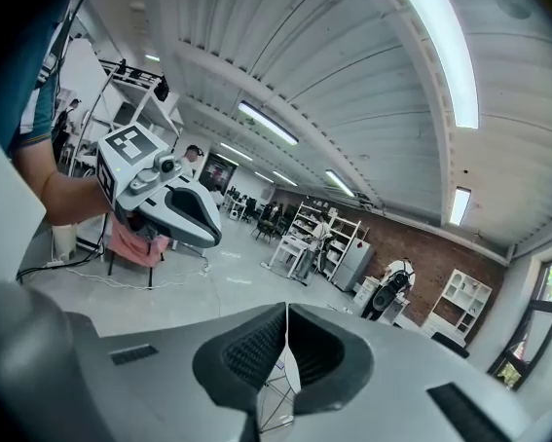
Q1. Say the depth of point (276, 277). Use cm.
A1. 356.6

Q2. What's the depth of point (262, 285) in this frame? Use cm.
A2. 295.5

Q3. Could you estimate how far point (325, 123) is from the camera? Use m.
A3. 2.633

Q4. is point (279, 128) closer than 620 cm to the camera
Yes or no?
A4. Yes

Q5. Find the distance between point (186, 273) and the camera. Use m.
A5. 2.250

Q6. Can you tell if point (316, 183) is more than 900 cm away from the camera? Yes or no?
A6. No

